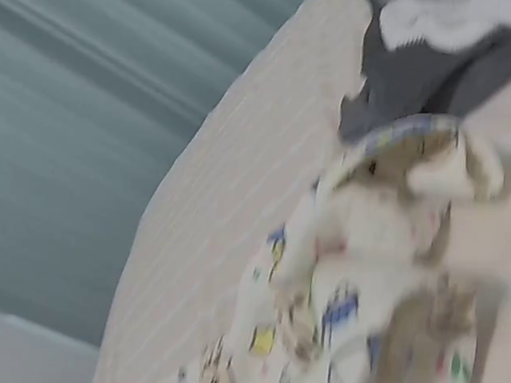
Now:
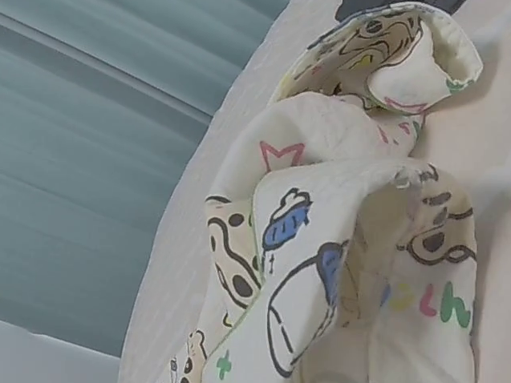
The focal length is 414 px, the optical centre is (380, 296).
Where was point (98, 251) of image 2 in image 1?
[73, 237]
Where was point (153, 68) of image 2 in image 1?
[146, 60]
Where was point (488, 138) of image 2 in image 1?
[508, 244]
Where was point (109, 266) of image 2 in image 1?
[83, 253]
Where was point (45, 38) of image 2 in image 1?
[40, 20]
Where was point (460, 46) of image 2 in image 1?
[487, 159]
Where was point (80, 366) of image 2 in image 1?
[48, 351]
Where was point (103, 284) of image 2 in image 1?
[75, 271]
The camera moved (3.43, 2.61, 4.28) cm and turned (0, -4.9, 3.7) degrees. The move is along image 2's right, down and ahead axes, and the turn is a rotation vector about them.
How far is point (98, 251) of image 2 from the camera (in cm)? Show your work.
Match in image 1: (73, 237)
Lens distortion: too large to triangulate
Depth by eye: about 166.2 cm
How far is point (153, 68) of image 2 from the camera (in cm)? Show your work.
Match in image 1: (146, 60)
Lens distortion: too large to triangulate
Depth by eye: about 117.7 cm
